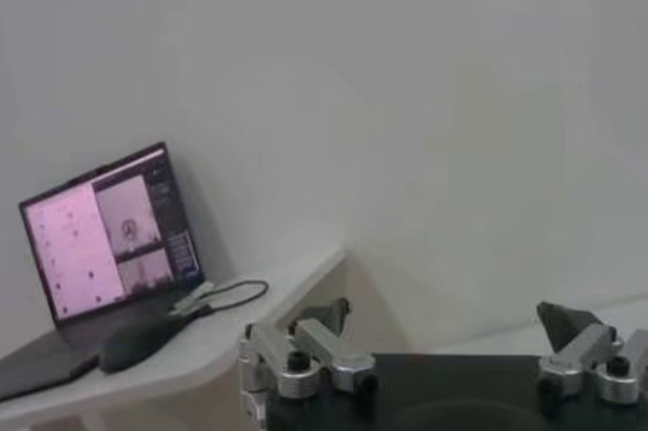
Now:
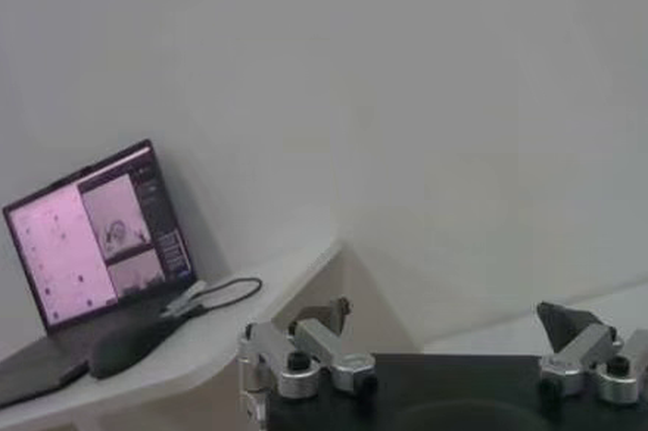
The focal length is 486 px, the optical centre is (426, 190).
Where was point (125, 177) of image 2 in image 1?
[139, 177]
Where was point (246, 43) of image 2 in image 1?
[262, 52]
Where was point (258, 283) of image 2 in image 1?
[264, 286]
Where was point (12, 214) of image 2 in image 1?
[28, 209]
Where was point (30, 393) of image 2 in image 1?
[41, 385]
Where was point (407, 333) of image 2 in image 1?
[408, 337]
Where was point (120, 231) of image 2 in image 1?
[131, 230]
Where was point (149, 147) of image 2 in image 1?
[163, 150]
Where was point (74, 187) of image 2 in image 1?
[88, 186]
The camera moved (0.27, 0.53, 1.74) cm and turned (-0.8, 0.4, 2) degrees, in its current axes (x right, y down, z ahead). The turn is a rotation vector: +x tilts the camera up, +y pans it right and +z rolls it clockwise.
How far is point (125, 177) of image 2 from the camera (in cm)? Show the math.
Same point in image 1: (139, 177)
Lens distortion: small
Corrected for the turn = (139, 177) rotated by (0.8, -0.4, -2) degrees = (134, 180)
Disparity in x = 134 - 125 = 9 px, too small to triangulate
Estimated depth ~ 78.8 cm
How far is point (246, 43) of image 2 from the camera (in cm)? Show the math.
Same point in image 1: (262, 52)
Lens distortion: small
Corrected for the turn = (262, 52) rotated by (0.8, -0.4, -2) degrees = (253, 50)
Disparity in x = 253 - 246 = 7 px, too small to triangulate
Estimated depth ~ 72.3 cm
